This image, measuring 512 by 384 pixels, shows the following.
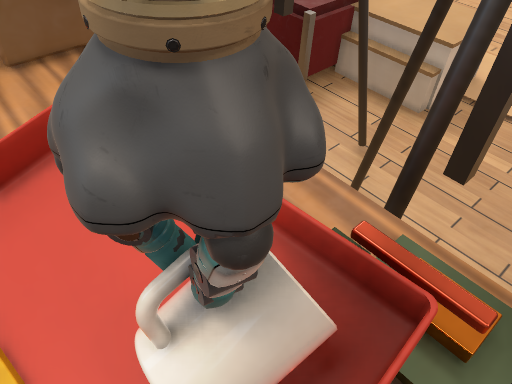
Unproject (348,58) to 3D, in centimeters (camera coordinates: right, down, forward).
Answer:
(50.3, -72.7, 231.3)

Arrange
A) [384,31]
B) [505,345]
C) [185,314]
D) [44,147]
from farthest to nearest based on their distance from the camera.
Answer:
[384,31], [44,147], [505,345], [185,314]

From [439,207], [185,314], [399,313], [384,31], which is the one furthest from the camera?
[384,31]

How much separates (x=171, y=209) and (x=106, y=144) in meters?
0.029

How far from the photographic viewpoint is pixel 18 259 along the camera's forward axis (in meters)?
0.384

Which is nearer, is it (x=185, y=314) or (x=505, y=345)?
(x=185, y=314)

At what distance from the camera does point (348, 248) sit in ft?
0.997

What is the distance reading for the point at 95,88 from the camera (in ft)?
0.426

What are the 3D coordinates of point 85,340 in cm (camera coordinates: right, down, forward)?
(-13.3, 11.6, 33.2)

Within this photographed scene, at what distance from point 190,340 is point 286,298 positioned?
56 millimetres

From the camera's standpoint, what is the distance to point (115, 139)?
133 mm

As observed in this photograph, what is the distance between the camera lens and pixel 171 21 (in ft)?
0.369

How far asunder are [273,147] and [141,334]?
0.538 feet

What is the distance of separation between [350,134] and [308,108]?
6.201 feet

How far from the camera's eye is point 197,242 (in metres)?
0.231

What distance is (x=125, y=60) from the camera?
12.4 centimetres

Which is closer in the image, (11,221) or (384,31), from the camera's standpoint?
(11,221)

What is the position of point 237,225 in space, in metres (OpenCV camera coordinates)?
(-0.006, 0.011, 0.136)

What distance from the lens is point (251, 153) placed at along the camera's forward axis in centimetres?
12.9

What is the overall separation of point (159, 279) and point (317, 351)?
151mm

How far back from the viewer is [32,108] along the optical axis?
664mm

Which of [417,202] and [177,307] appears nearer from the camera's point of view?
[177,307]

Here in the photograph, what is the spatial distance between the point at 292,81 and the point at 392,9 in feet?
7.693
